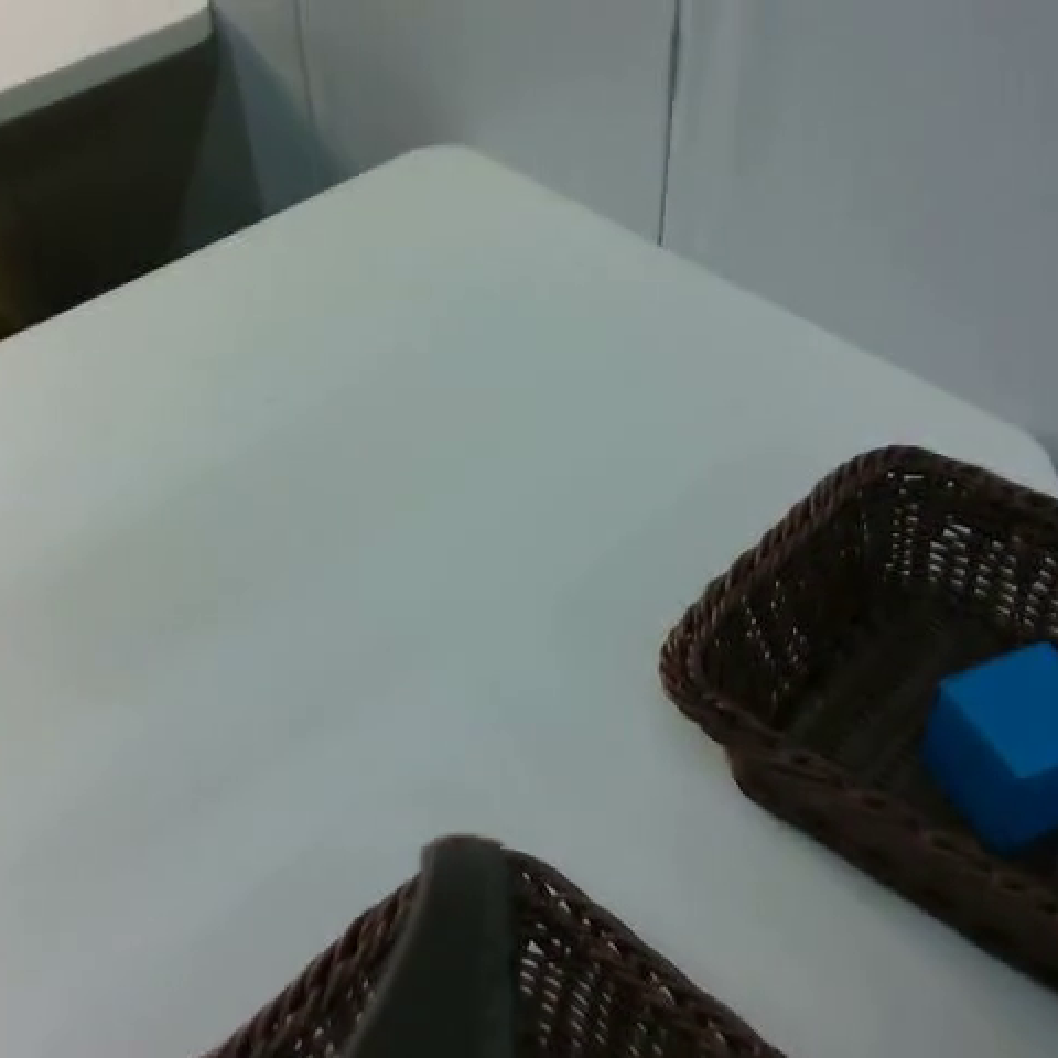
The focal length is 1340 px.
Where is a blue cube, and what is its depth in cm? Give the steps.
Location: (1017, 743)
Edges: (981, 664), (1057, 830)
Span in the image = sqrt((1057 - 981)^2 + (830 - 664)^2) = 183 px
Real span: about 6.9 cm
Depth = focal length * real span / span in the image = 1340 * 6.9 / 183 = 50.5 cm
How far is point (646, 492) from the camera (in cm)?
71.1
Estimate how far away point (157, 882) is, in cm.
56.4
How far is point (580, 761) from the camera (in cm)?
59.1
